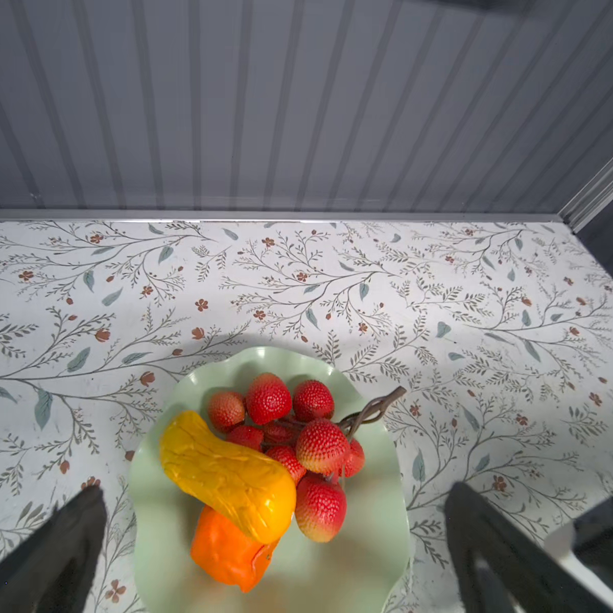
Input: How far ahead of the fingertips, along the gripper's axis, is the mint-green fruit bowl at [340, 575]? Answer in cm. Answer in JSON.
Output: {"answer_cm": 9.6}
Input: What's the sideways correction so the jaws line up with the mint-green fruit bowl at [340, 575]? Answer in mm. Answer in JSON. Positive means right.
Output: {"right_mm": 56}
